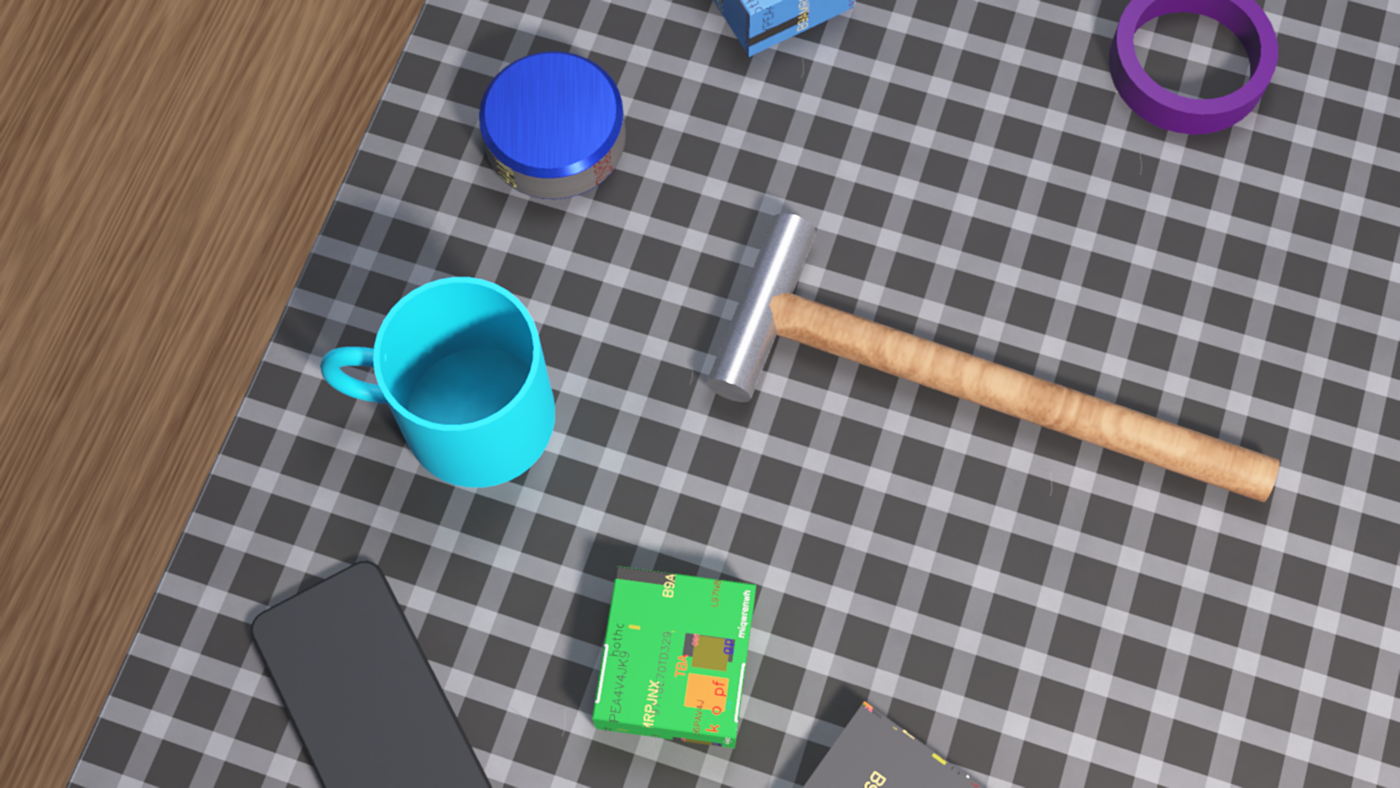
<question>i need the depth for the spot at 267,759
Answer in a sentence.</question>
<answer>I'd estimate 37.3 inches.</answer>
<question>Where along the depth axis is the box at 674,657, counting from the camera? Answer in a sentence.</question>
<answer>The box at 674,657 sits about 36.8 inches away.</answer>
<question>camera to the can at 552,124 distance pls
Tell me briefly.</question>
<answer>Around 41.1 inches.</answer>
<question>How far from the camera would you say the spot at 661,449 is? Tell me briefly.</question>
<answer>39.7 inches from the camera.</answer>
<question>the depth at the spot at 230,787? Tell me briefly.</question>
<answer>Somewhere near 37.1 inches.</answer>
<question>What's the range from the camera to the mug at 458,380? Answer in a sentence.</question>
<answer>I'd estimate 40.2 inches.</answer>
